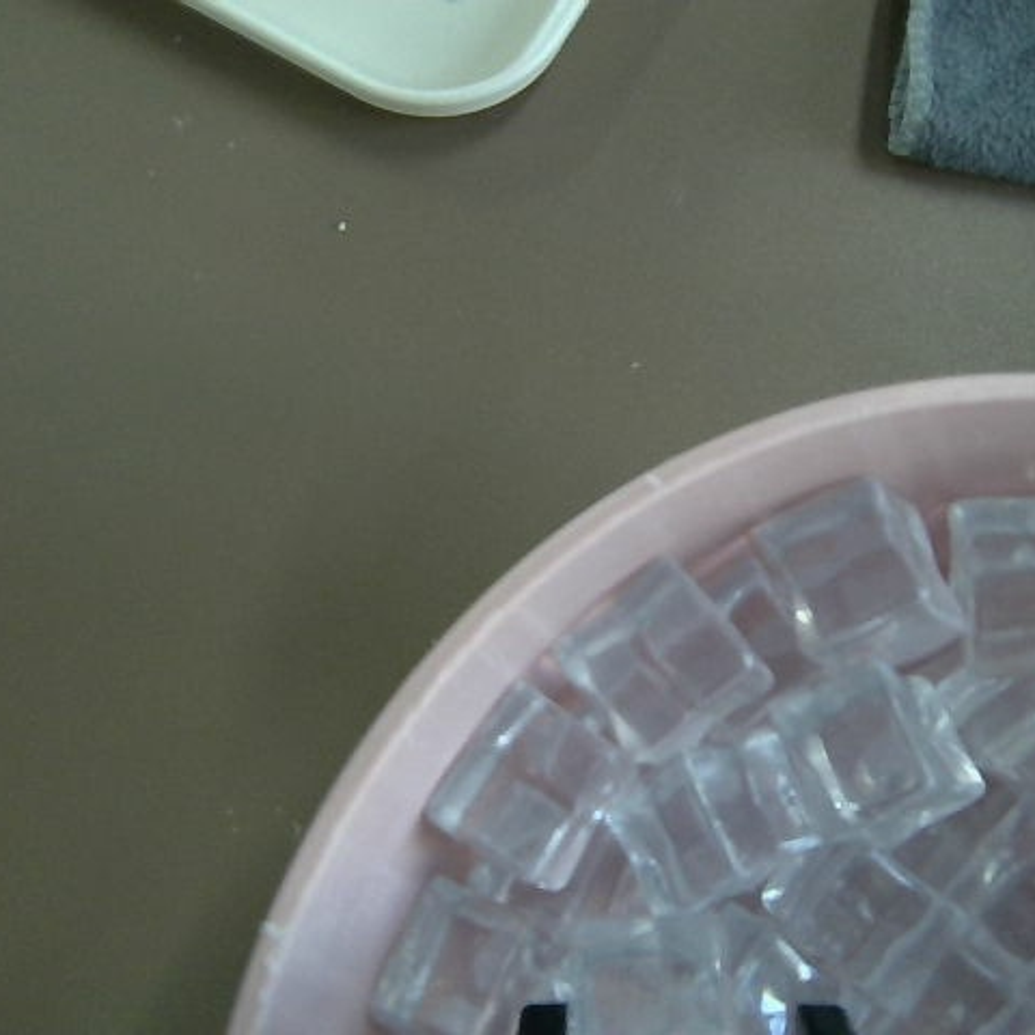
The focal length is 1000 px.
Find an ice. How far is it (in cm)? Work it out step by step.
Position in the image: (525, 785)
Endpoints: (487, 856), (575, 718)
Span in the image = sqrt((575 - 487)^2 + (856 - 718)^2) = 164 px
Physical span: about 2.6 cm
Depth = focal length * physical span / span in the image = 1000 * 2.6 / 164 = 15.9 cm
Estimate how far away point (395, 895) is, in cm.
15.8
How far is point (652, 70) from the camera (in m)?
0.243
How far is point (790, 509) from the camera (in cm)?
17.1
